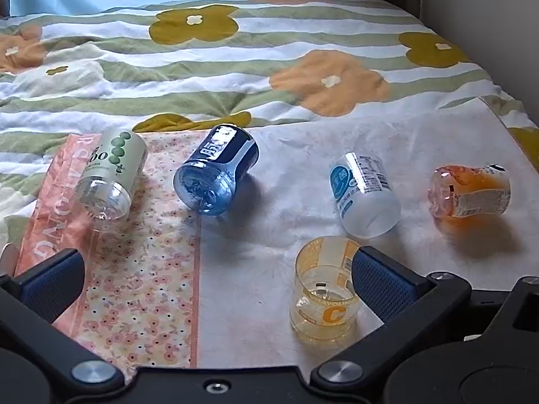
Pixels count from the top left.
If this image were split down the middle into two tiles, which tile would hold the green-dotted cup near [111, 171], right or left?
=> Left.
If you flipped this picture across its vertical axis, on which side of the blue cup near [216, 168] would the orange cup near [470, 190] be: right or left?
=> Left.
Put a dot at the midpoint of the blue cup near [216, 168] and the yellow cup near [324, 291]: is the yellow cup near [324, 291] to the dot's left or right?
=> Right.
If the yellow cup near [324, 291] and the orange cup near [470, 190] were both pushed rightward across the camera's view, which of the yellow cup near [324, 291] or the orange cup near [470, 190] would be in the lead?
=> The orange cup.
Where, right or left, would the green-dotted cup near [111, 171] be in a top-bottom flipped copy of the picture?
=> Left.
